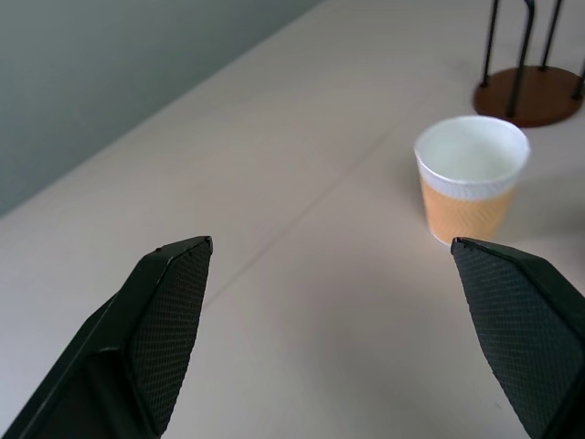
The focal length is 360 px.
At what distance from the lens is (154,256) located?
78 mm

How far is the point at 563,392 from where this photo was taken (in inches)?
2.41

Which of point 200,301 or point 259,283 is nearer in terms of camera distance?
point 200,301

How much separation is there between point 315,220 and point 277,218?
42 mm

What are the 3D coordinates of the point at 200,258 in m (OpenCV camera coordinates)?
(-0.024, 0.010, 0.095)

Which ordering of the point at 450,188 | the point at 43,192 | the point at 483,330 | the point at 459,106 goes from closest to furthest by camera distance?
the point at 483,330, the point at 450,188, the point at 459,106, the point at 43,192

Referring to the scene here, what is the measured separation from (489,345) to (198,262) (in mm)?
74

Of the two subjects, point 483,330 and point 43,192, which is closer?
point 483,330

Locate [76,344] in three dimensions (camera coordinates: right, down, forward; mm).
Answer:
(-37, 21, 60)

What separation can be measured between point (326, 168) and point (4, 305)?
1.308ft

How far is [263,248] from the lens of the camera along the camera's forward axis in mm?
352

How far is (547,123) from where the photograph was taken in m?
0.345

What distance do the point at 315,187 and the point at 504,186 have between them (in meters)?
0.188

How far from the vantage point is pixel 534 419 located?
6.8cm

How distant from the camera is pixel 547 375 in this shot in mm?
65

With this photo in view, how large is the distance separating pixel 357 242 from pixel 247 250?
0.108m

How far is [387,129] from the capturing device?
16.07 inches

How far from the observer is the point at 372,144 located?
1.313 ft

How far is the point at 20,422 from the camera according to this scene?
5.1 cm

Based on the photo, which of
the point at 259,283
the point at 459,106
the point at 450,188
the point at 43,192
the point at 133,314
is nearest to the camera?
the point at 133,314

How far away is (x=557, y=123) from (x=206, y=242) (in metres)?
0.386

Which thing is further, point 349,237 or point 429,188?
point 349,237

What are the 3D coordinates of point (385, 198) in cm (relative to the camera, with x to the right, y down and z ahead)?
(8.8, -2.1, 34.7)
